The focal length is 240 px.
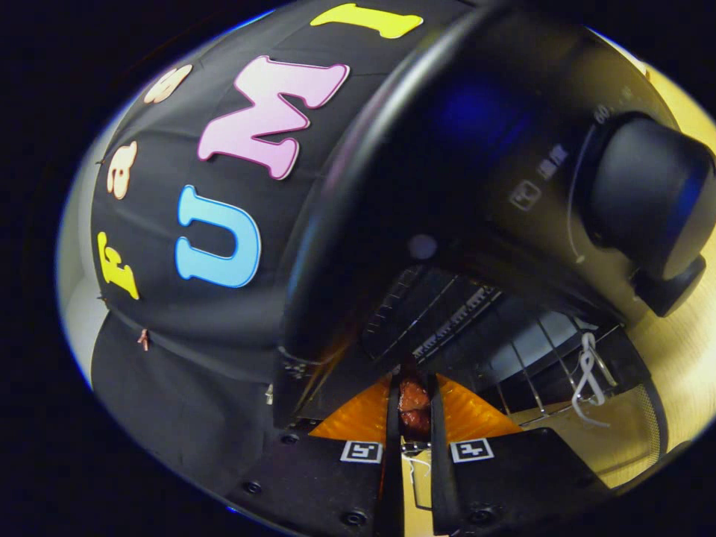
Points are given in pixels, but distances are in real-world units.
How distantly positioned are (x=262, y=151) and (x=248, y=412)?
1.076m

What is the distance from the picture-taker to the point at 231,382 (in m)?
0.881

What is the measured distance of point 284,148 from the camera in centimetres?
47.9

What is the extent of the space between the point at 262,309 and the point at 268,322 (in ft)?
0.196

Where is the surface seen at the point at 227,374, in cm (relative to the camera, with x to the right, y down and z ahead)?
(-61.1, 50.9, 87.8)

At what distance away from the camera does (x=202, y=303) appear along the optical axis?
0.711 m

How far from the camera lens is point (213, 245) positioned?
60.8 cm

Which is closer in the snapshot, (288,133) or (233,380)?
(288,133)

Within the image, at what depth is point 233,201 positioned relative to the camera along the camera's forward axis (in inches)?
21.49

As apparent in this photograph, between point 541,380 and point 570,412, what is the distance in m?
0.048

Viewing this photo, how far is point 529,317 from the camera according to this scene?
0.581 ft

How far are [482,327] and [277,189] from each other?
536 millimetres

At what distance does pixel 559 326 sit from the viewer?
14.5 centimetres

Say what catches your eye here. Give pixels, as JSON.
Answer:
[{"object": "big round knob", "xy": [643, 194]}, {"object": "light wooden table", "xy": [710, 335]}, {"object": "lowered door", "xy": [635, 432]}, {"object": "wire rack", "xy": [449, 313]}, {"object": "black toaster oven", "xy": [449, 149]}]

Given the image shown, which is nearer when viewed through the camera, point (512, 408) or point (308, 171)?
point (512, 408)

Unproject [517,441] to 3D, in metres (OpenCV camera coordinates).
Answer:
(0.049, 0.068, 0.048)

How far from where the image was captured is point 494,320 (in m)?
0.212

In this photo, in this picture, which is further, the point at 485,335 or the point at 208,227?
the point at 208,227
